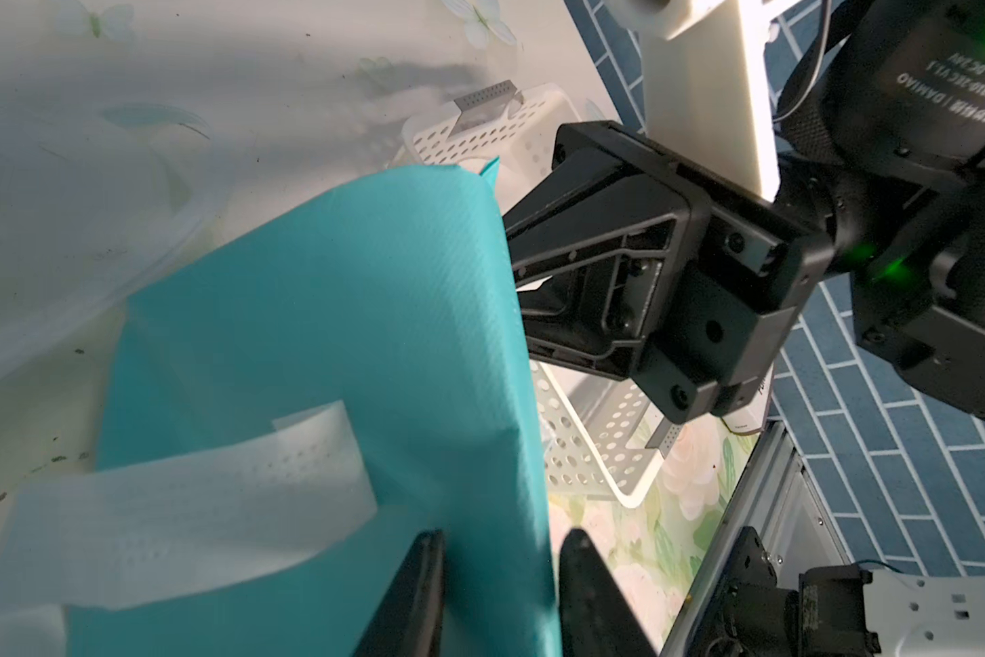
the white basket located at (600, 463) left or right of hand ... Right.
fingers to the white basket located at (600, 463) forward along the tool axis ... 16 cm.
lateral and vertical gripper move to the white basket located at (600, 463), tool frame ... Right by 7 cm, then down by 16 cm.
